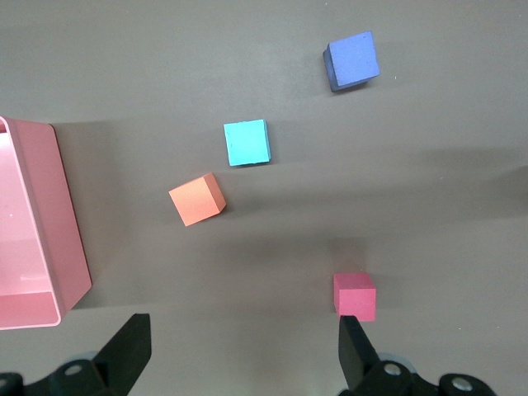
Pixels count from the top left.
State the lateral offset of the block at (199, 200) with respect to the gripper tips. 0.091 m left
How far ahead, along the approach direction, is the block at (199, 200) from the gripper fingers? 0.320 m
